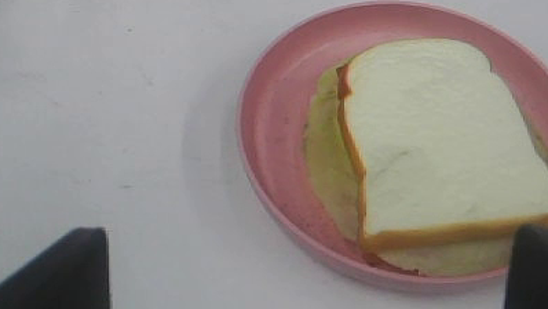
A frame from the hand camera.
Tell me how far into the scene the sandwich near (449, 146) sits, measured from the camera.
37.6 centimeters
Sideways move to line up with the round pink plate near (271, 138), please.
1.9 centimeters left
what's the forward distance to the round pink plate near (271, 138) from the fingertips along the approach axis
28.9 centimeters
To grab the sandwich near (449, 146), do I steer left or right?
right
